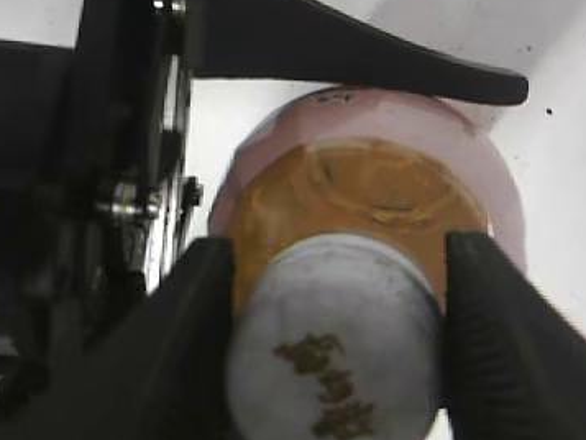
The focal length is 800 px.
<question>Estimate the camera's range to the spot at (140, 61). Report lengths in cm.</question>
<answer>15.8 cm</answer>
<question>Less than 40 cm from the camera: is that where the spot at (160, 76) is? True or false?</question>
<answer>true</answer>
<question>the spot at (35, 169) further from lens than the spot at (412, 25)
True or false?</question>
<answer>false</answer>
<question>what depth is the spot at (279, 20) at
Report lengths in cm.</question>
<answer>15.0 cm</answer>
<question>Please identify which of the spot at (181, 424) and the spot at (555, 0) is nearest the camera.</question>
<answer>the spot at (181, 424)</answer>
